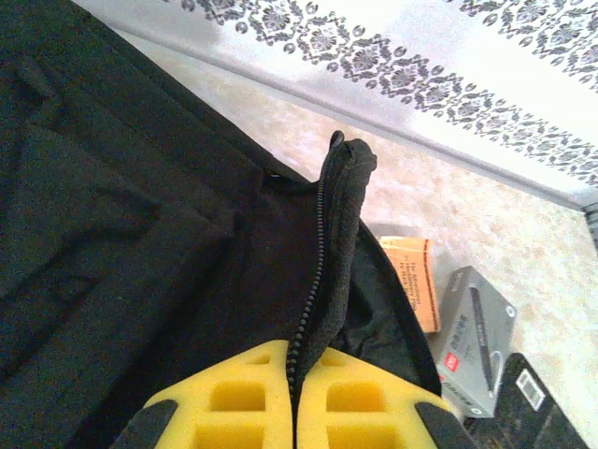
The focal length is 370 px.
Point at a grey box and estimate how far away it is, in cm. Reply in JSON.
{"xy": [470, 348], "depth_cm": 39.3}
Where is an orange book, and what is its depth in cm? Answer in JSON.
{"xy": [407, 253], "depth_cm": 41.5}
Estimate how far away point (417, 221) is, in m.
0.484
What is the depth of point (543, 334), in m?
0.514
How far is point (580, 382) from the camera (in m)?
0.511
